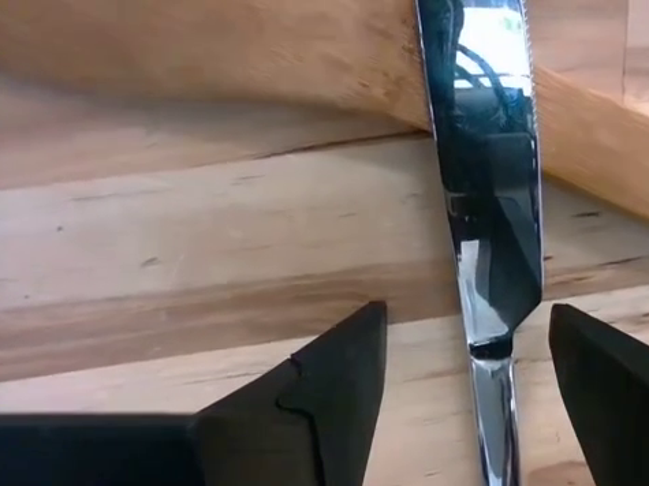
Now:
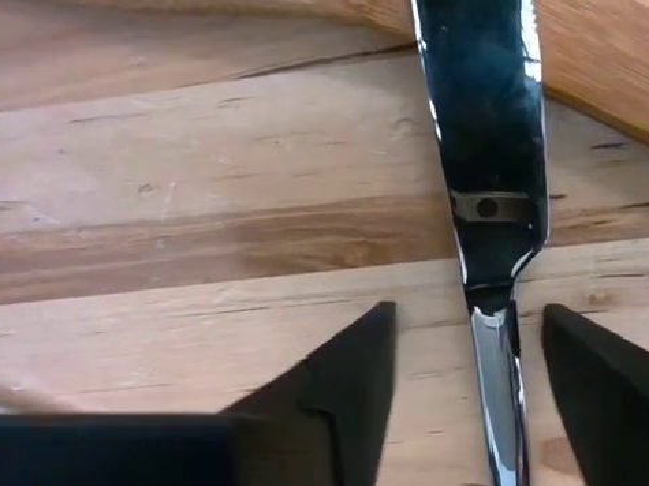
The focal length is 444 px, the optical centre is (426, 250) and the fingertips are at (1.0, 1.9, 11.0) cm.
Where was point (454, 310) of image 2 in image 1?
[454, 361]
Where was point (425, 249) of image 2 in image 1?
[429, 308]
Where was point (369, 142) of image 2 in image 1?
[379, 215]
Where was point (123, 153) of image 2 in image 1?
[129, 229]
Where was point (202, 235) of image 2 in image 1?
[208, 305]
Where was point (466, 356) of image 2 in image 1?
[464, 402]
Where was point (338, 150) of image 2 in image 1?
[348, 223]
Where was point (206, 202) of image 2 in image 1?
[215, 273]
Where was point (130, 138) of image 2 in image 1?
[137, 214]
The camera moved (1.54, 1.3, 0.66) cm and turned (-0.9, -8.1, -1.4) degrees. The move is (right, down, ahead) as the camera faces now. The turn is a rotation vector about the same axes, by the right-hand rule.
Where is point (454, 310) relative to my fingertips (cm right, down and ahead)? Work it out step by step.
In image 1: (454, 361)
Lens distortion: small
Without the rotation = (454, 361) rotated by (0.9, 8.1, 1.4) degrees = (515, 357)
Shift in x = 515 - 454 = 61 px
Pixels from centre = 515 - 426 = 89 px
Depth = (focal length · move right - pixels from centre · move ahead) / shift = (444 · 1.54 - 89 · 0.66) / 61 = (683.76 - 58.74) / 61 = 625.02 / 61 = 10.2 cm
Right of the camera = (x - centre x) · depth / focal length = (454 - 426) · 10.2 / 444 = 0.6 cm
Down from the camera = (y - centre y) · depth / focal length = (310 - 250) · 10.2 / 444 = 1.4 cm
From the fingertips = (right, down, depth) - fingertips = (0.6, 1.4, 10.2) - (1.0, 1.9, 11.0) = (-0.4, -0.5, -0.8) cm
Between the fingers? yes
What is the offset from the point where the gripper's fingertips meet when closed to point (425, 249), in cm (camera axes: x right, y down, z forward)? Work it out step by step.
In image 1: (429, 308)
Lens distortion: small
Without the rotation = (429, 308) rotated by (0.9, 8.1, 1.4) degrees = (491, 302)
Shift in x = 491 - 425 = 66 px
Pixels from centre = 491 - 426 = 65 px
Depth = (focal length · move right - pixels from centre · move ahead) / shift = (444 · 1.54 - 65 · 0.66) / 66 = (683.76 - 42.9) / 66 = 640.86 / 66 = 9.7 cm
Right of the camera = (x - centre x) · depth / focal length = (425 - 426) · 9.7 / 444 = 0.0 cm
Down from the camera = (y - centre y) · depth / focal length = (249 - 250) · 9.7 / 444 = 0.0 cm
From the fingertips = (right, down, depth) - fingertips = (0.0, 0.0, 9.7) - (1.0, 1.9, 11.0) = (-1.0, -1.9, -1.3) cm
Between the fingers? no
